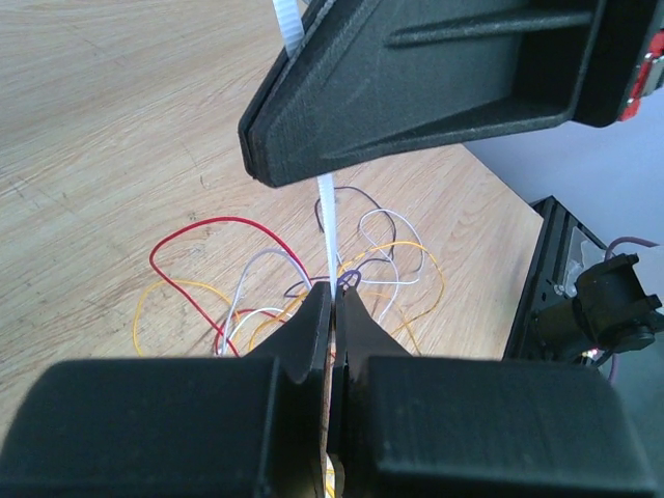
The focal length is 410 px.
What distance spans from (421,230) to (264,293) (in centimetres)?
23.8

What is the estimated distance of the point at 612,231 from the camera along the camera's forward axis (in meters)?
0.721

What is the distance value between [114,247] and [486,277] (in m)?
0.433

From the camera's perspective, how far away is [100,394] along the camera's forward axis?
32 mm

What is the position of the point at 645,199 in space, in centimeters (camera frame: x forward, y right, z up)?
(66.4, 51.9, 8.4)

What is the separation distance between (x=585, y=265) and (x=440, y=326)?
0.358m

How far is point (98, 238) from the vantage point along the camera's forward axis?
1.081ft

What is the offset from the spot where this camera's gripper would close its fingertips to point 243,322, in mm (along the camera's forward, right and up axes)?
(201, -71, -44)

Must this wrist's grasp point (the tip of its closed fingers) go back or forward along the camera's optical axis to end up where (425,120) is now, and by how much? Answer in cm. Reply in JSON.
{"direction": "back", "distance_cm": 5.3}

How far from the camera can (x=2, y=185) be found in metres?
0.315

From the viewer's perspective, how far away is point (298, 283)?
396mm

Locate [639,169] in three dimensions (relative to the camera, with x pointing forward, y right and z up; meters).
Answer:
(0.641, 0.491, 0.129)

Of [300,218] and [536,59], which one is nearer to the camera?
[536,59]

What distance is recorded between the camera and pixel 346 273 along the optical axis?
1.407 feet

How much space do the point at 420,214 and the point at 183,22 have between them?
387mm

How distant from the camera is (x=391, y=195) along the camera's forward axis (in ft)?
1.725

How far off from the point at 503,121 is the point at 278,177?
0.057 metres

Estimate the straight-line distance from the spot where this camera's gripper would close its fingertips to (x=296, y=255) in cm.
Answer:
26.2

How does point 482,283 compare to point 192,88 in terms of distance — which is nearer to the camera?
point 192,88

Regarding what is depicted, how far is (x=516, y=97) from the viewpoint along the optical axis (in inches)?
4.18

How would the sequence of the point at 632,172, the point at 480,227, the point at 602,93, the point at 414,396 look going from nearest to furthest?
1. the point at 414,396
2. the point at 602,93
3. the point at 480,227
4. the point at 632,172

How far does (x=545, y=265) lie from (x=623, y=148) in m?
0.232

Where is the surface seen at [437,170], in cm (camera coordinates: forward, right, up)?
(60.1, 15.6, 11.8)

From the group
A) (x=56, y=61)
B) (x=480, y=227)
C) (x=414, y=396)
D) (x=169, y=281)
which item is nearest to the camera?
(x=414, y=396)

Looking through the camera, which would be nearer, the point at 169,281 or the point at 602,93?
the point at 602,93

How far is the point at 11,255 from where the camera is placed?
11.59 inches

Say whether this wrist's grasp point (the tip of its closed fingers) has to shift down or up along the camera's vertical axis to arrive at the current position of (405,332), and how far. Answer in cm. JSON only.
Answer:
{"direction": "down", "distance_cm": 6.8}
